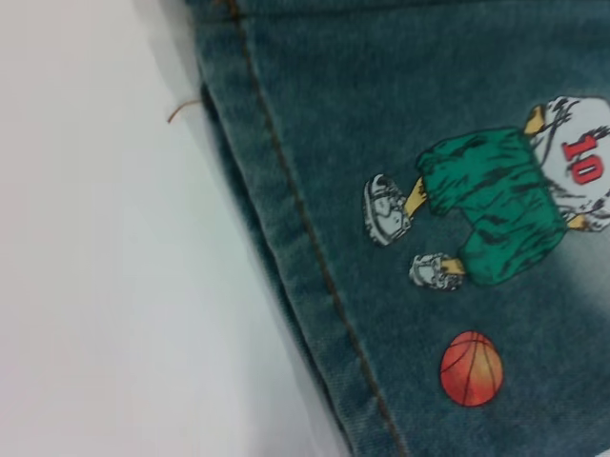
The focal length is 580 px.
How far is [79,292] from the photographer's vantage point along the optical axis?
0.17 meters

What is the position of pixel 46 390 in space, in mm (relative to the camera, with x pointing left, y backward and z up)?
(69, -160, -44)

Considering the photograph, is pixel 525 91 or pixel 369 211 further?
pixel 525 91

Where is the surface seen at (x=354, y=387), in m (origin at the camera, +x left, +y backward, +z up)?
(-0.019, -0.196, -0.052)

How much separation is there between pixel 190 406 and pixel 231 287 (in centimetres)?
3.8

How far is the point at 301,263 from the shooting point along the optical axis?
0.19m

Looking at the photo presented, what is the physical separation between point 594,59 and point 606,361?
133 mm

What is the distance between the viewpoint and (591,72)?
0.862 ft

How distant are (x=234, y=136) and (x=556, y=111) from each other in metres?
0.15

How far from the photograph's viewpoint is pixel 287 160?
19.4 cm

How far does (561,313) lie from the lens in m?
0.24

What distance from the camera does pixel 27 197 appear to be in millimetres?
164

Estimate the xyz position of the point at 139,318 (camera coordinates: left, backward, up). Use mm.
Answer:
(47, -172, -26)

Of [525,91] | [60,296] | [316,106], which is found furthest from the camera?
[525,91]

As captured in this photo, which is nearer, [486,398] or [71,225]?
[71,225]

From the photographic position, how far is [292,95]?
0.20 m

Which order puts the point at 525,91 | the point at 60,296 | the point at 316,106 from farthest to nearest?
1. the point at 525,91
2. the point at 316,106
3. the point at 60,296

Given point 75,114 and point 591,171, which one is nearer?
point 75,114

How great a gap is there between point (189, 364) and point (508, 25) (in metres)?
0.18

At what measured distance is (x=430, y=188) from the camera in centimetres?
21.7

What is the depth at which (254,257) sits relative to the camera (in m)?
0.19

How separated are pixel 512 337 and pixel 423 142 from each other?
3.24 inches

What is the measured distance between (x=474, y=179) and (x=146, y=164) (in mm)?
124
